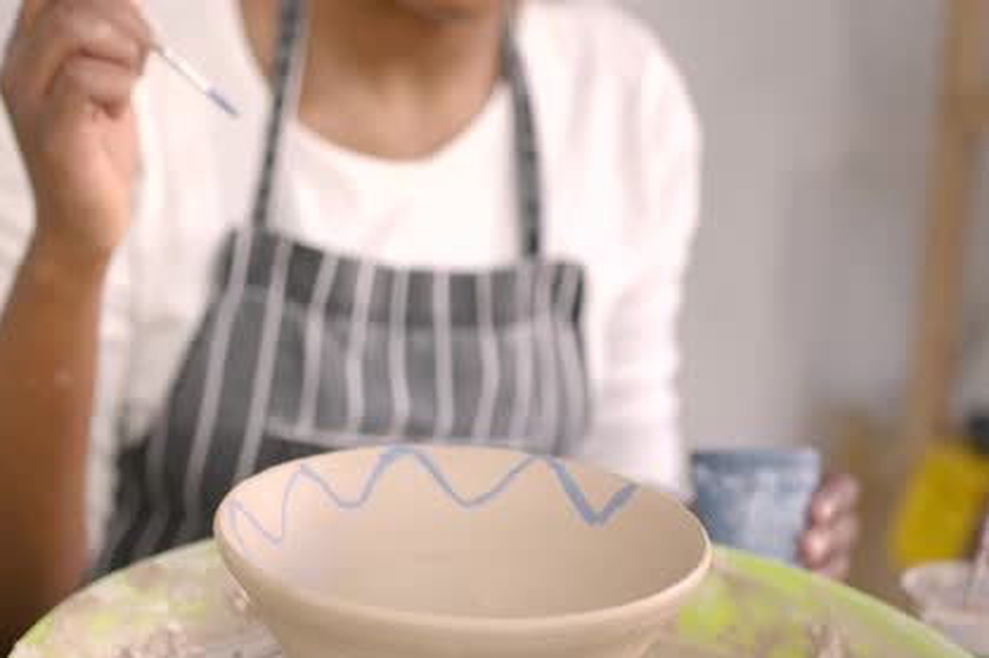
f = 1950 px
the bowl rim at (460, 621) distance to camera = 78.6cm
the blue teal mug at (755, 498)-the surface at (611, 626) closer to camera = The surface at (611, 626)
distance from camera to the surface at (552, 360) = 163.1cm
the bowl rim at (460, 621) distance from the blue teal mug at (755, 498) = 42.2cm
